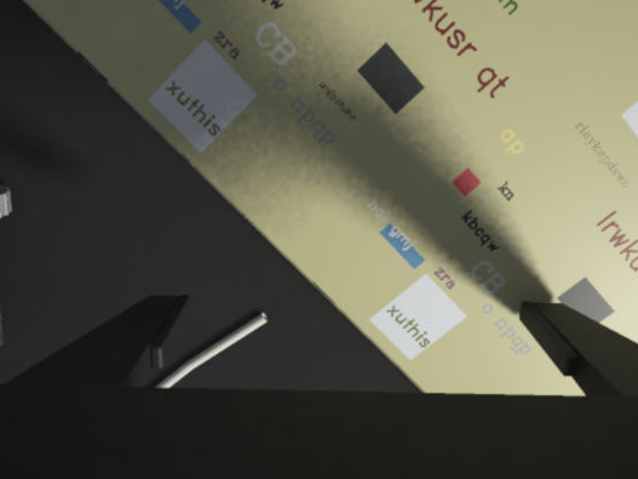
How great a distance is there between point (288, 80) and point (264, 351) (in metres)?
0.100

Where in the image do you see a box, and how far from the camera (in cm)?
(420, 134), 12.5 cm

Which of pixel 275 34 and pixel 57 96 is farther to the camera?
pixel 57 96

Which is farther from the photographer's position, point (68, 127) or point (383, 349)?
point (68, 127)

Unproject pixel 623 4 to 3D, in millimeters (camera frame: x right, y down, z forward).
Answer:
(63, -48, 116)

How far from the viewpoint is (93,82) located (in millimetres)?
160

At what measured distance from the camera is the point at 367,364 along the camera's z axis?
191 mm

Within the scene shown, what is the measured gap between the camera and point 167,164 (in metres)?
0.168

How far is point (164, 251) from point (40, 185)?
42mm

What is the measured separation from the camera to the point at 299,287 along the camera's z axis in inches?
7.15

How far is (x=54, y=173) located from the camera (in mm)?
169

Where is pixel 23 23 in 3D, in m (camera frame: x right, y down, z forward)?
(-0.083, -0.060, 0.155)

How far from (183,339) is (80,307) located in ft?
0.116

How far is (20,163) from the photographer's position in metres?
0.168

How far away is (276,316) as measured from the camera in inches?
7.28

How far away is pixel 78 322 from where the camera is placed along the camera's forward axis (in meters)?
0.186

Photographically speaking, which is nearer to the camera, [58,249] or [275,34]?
[275,34]

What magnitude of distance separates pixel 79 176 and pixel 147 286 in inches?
1.58
